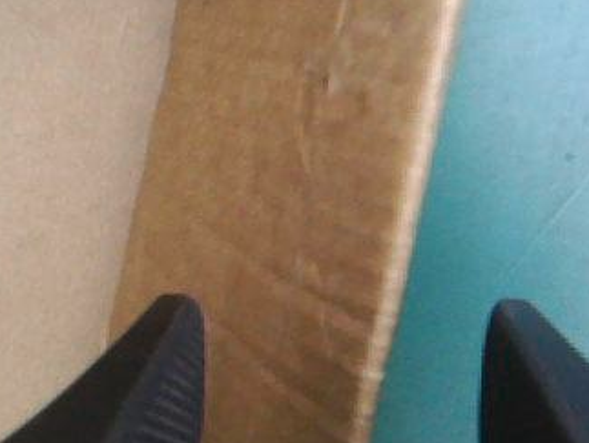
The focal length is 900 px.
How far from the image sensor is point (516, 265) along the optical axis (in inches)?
8.50

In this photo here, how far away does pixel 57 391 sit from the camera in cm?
23.2

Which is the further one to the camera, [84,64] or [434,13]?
[84,64]

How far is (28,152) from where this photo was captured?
0.227 metres

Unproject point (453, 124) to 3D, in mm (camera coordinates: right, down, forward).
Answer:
(38, -23, 214)

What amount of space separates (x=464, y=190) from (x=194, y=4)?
7.7cm

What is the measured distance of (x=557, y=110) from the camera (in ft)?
0.691

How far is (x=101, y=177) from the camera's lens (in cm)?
22.5

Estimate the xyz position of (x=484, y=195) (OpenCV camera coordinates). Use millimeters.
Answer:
(46, -6, 215)

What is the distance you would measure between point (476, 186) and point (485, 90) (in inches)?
0.92

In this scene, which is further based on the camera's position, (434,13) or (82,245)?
(82,245)

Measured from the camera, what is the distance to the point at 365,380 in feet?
0.378

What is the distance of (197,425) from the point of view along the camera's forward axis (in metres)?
0.121

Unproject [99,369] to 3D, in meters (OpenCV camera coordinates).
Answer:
(-0.021, 0.015, 0.099)

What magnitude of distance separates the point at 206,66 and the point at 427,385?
0.095m

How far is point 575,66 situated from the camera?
0.209 meters

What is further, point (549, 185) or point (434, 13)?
point (549, 185)

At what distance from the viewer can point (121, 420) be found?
0.292ft

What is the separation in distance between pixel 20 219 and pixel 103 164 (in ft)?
0.081

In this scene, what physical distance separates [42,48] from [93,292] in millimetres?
62

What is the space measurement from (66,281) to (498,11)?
12.5cm
